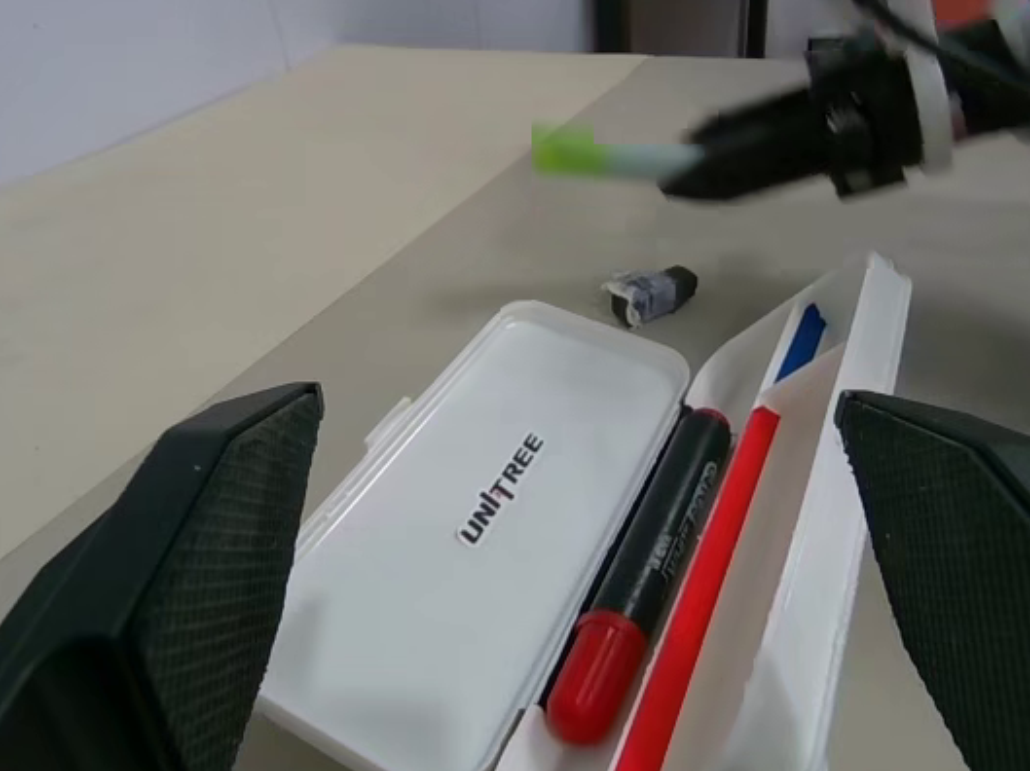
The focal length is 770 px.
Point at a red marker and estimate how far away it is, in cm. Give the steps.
Pixel: (616, 625)
Opposite edges: (611, 563), (670, 589)
Span in the image = √((670 − 611)² + (589 − 563)²) = 64 px
Actual span ≈ 1.8 cm
Depth = focal length × actual span / span in the image = 770 × 1.8 / 64 = 21.7 cm
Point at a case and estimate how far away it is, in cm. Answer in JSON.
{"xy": [446, 565], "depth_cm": 24.2}
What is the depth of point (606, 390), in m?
0.309
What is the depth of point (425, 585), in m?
0.236
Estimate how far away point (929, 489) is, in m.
0.081
